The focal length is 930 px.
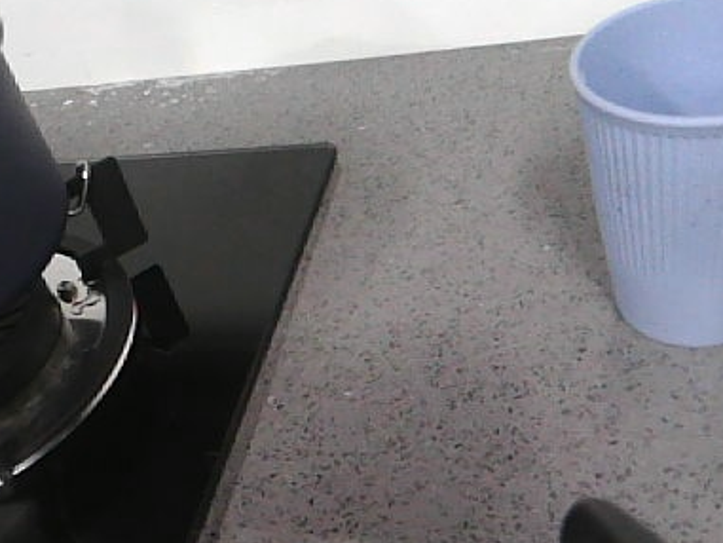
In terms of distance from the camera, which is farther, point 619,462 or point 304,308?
point 304,308

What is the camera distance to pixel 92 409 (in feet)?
1.245

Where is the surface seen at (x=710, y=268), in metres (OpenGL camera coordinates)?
(0.118, 0.001, -0.327)

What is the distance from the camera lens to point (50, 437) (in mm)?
368

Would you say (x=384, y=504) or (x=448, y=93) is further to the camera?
(x=448, y=93)

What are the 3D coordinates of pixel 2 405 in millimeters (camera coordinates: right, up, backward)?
(-148, -55, -377)

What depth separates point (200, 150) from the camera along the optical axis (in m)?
0.546

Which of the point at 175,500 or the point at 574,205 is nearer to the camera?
the point at 175,500

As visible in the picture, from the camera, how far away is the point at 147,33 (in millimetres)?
601

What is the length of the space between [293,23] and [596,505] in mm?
514

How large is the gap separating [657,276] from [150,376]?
8.12 inches

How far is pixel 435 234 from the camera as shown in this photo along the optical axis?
0.445 meters

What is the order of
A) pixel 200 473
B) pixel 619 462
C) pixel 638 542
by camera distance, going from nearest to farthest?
1. pixel 638 542
2. pixel 619 462
3. pixel 200 473

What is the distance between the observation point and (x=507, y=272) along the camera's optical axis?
0.415 m

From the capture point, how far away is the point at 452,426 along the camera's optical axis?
35.2 centimetres

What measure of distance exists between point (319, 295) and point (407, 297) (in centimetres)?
4.1

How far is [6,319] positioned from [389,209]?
19.2 cm

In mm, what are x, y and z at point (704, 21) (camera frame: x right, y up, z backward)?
(119, 86, -341)

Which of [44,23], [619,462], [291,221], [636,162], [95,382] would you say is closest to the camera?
[636,162]

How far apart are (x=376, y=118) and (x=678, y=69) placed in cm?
21.4

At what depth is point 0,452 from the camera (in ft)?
1.187

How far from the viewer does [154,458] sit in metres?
0.358

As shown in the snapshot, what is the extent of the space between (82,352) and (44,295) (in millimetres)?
31
